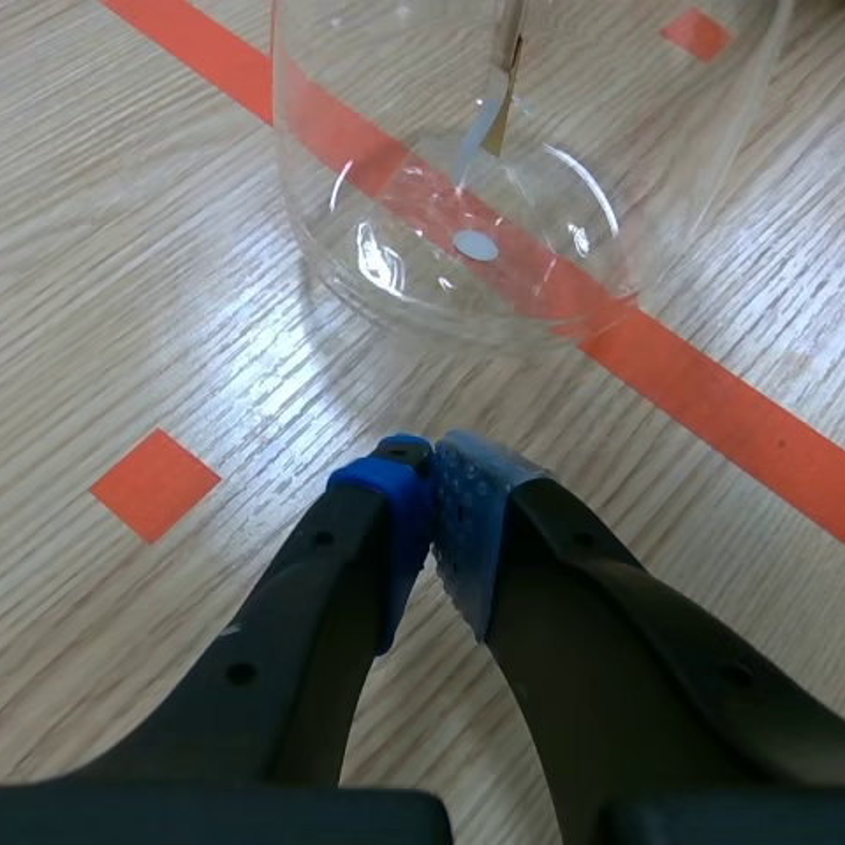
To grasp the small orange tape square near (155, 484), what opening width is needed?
1.9 cm

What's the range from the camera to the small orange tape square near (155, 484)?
14.7 cm

